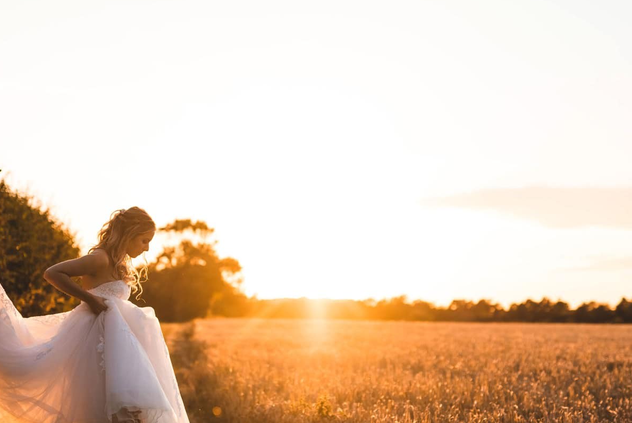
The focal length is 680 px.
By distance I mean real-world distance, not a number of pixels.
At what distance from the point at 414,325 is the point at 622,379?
131 feet

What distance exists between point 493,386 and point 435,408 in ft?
10.7

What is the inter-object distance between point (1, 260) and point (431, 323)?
51.2 metres

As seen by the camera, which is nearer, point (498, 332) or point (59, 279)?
point (59, 279)

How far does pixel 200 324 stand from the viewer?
179 ft

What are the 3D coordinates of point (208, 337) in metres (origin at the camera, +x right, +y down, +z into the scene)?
(-5.53, 6.45, 34.36)

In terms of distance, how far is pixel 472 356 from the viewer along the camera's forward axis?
20.0 meters

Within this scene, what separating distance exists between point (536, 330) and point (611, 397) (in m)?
35.2

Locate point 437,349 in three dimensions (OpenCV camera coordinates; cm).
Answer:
(403, 461, 2284)

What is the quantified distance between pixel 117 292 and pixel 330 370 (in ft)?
33.6

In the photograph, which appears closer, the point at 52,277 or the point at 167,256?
the point at 52,277

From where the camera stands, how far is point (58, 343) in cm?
551

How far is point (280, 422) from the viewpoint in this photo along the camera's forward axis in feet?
27.7

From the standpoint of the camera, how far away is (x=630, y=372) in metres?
15.8

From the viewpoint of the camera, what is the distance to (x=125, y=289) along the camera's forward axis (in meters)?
5.77

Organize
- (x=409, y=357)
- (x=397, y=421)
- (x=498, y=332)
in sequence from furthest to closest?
(x=498, y=332) > (x=409, y=357) > (x=397, y=421)

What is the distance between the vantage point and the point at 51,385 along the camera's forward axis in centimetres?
542

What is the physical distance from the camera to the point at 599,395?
39.0ft

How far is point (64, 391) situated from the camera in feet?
17.7

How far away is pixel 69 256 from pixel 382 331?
83.1 feet

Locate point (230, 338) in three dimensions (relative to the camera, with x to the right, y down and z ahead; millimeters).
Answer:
(-4188, 6187, 32863)

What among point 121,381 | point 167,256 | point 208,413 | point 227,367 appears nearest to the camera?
point 121,381

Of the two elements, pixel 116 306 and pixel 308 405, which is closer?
pixel 116 306
